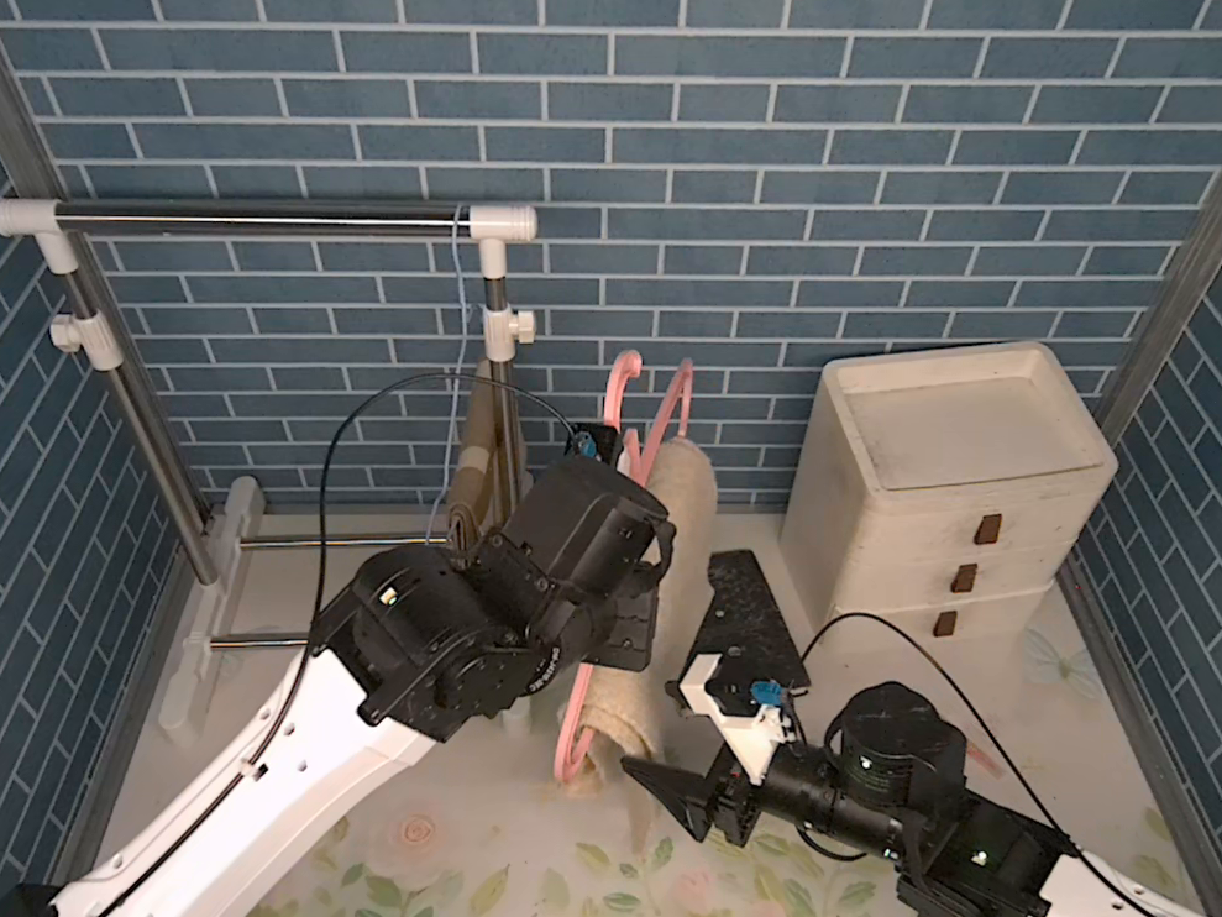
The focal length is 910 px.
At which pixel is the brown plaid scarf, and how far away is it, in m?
(497, 455), 0.939 m
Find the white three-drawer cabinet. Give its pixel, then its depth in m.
(937, 497), 0.909 m
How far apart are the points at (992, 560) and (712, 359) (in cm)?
39.2
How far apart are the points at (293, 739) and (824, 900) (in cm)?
65.4
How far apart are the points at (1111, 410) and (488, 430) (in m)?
0.770
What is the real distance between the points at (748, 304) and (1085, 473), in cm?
40.0
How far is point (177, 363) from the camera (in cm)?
109.5
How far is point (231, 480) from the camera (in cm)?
121.9
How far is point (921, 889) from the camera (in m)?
0.557
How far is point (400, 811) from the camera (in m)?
0.953
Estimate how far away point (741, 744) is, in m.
0.606
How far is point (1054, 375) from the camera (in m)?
1.005
